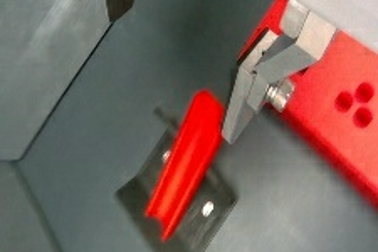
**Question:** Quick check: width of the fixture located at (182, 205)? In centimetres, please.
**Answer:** 4.7 centimetres

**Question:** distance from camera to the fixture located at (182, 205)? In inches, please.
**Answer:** 11.9 inches

